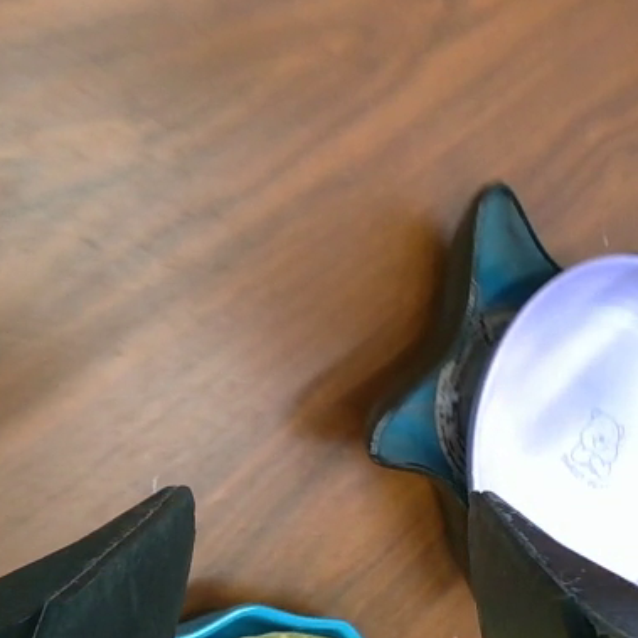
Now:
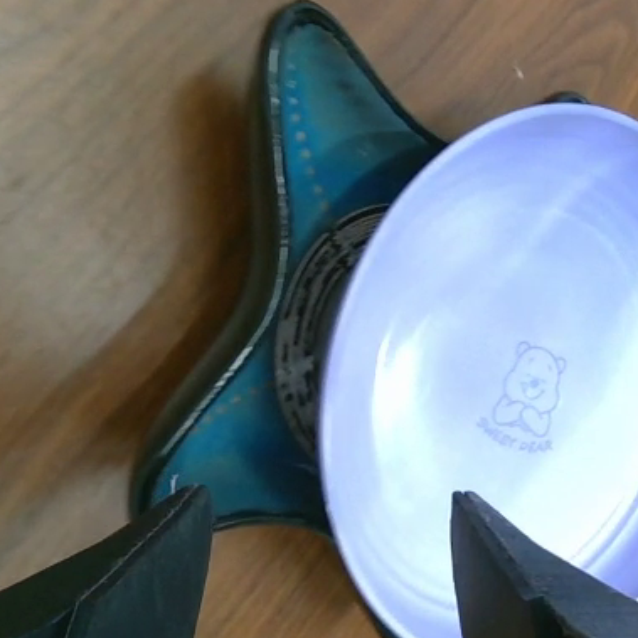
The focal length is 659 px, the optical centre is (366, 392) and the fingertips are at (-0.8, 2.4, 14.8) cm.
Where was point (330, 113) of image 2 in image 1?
[497, 244]
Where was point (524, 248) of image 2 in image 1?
[603, 345]
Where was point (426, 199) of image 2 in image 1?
[546, 304]
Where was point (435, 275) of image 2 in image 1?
[546, 349]
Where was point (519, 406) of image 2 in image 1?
[589, 453]
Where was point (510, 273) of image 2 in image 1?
[592, 360]
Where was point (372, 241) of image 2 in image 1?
[512, 325]
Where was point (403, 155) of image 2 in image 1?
[535, 273]
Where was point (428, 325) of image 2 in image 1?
[538, 382]
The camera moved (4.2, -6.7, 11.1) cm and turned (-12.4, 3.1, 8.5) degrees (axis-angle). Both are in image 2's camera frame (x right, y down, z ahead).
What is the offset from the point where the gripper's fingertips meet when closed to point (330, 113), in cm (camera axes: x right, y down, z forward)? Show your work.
Match in image 1: (497, 244)
Lens distortion: small
With the camera's turn undone = (497, 244) rotated by (12.4, -3.1, -8.5) degrees = (433, 69)
Shift in x = 433 - 330 = 103 px
Pixels from centre = 433 - 366 = 67 px
Depth = (focal length · move right - pixels from centre · move ahead) / shift = (659 · 4.2 - 67 · 11.1) / 103 = (2767.8 - 743.7) / 103 = 2024.1 / 103 = 19.7 cm
Right of the camera = (x - centre x) · depth / focal length = (330 - 366) · 19.7 / 659 = -1.1 cm
Down from the camera = (y - centre y) · depth / focal length = (113 - 392) · 19.7 / 659 = -8.3 cm
From the fingertips = (right, down, depth) - fingertips = (-1.1, -8.3, 19.7) - (-0.8, 2.4, 14.8) = (-0.3, -10.7, 4.9) cm
Is that point where the fingertips would close? no
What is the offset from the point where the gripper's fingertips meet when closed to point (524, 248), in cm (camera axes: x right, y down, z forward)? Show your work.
Match in image 1: (603, 345)
Lens distortion: small
With the camera's turn undone = (603, 345) rotated by (12.4, -3.1, -8.5) degrees = (553, 166)
Shift in y = 166 - 248 = -82 px
Pixels from centre = 166 - 392 = -226 px
Depth = (focal length · move down - pixels from centre · move ahead) / shift = (659 · (-6.7) - (-226) · 11.1) / (-82) = (-4415.3 - (-2508.6)) / (-82) = -1906.7 / (-82) = 23.3 cm
Right of the camera = (x - centre x) · depth / focal length = (524 - 366) · 23.3 / 659 = 5.6 cm
Down from the camera = (y - centre y) · depth / focal length = (248 - 392) · 23.3 / 659 = -5.1 cm
From the fingertips = (right, down, depth) - fingertips = (5.6, -5.1, 23.3) - (-0.8, 2.4, 14.8) = (6.4, -7.5, 8.5) cm
Is that point where the fingertips would close? no
